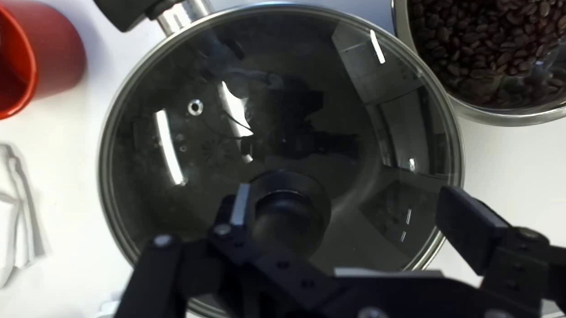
Report the depth value at pixel (x=511, y=258). A rough figure will do. Tell me briefly. Measured from the camera, pixel (x=511, y=258) is 96 millimetres away.
Is pixel (x=491, y=106) nearer than 700 millimetres to the camera or not? Yes.
What's the straight distance from pixel (x=511, y=258) over to pixel (x=130, y=268)? A rough figure will do. Tell me briefly. As the crow flies, pixel (x=511, y=258) to pixel (x=130, y=268) is 387 millimetres.
Pixel (x=546, y=139) and pixel (x=483, y=283): which one is nearer to the camera? Answer in a sentence. Measured from the camera, the closer of pixel (x=546, y=139) and pixel (x=483, y=283) is pixel (x=483, y=283).
Guess how far pixel (x=130, y=268) is from the lens. A rough figure will do. Tell me briefly. Pixel (x=130, y=268) has a depth from the camera of 383 millimetres.
What depth would a depth sensor at the camera report for pixel (x=483, y=193)? A rough figure will do. Answer in a sentence. From where the picture was taken, pixel (x=483, y=193) is about 358 millimetres away.
